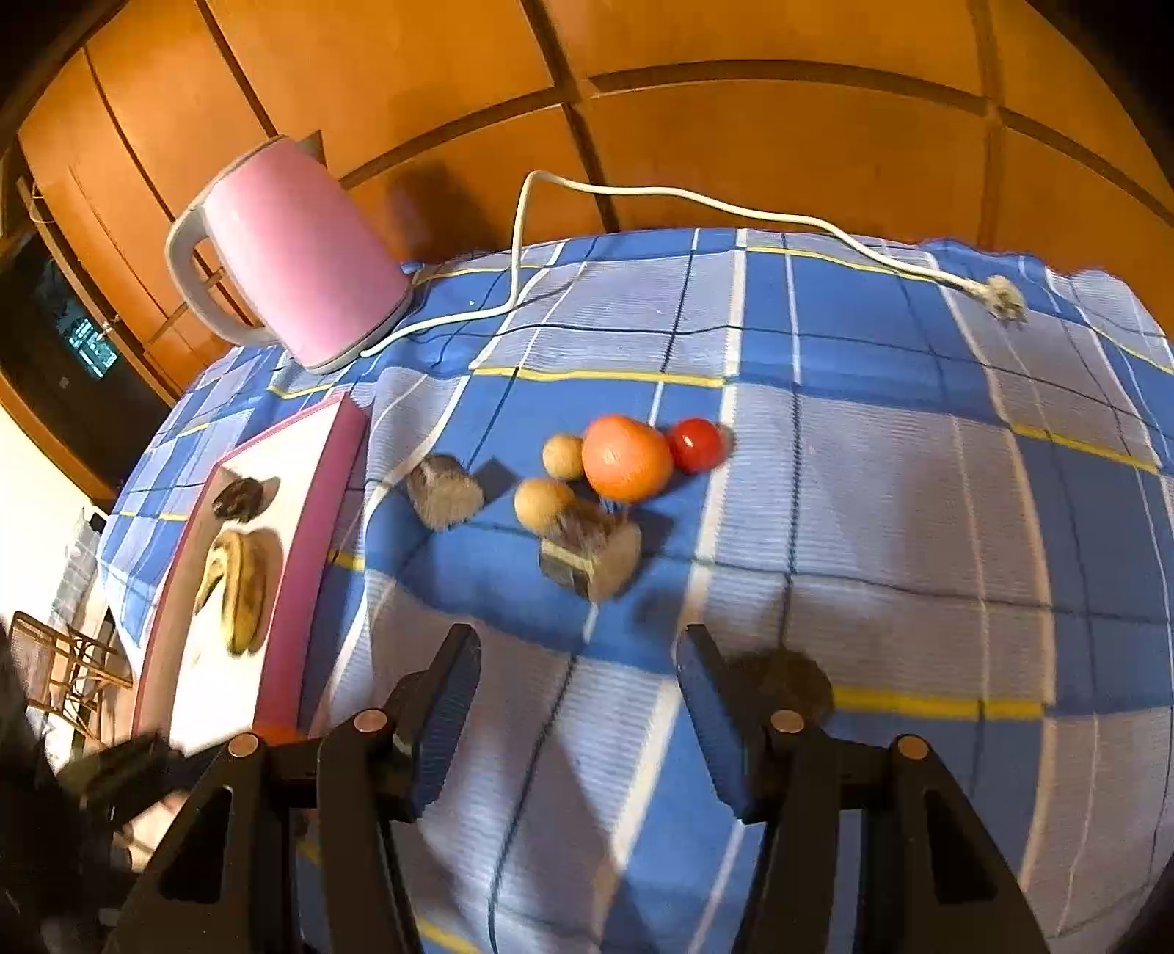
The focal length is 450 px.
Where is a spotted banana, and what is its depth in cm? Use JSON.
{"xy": [234, 558], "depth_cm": 22.8}
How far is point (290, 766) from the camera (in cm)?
6.0
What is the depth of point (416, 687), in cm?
8.5
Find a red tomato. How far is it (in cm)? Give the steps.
Location: (695, 442)
Edges: (689, 419), (706, 470)
Size in the image = √((706 − 689)² + (470 − 419)²) = 54 px
Physical size ≈ 2.4 cm
Depth = focal length × physical size ÷ size in the image = 450 × 2.4 ÷ 54 = 20.0 cm
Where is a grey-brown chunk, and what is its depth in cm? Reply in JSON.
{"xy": [446, 494], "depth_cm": 21.0}
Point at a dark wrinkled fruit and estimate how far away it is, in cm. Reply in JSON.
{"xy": [242, 498], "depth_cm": 27.4}
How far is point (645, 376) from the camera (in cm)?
25.1
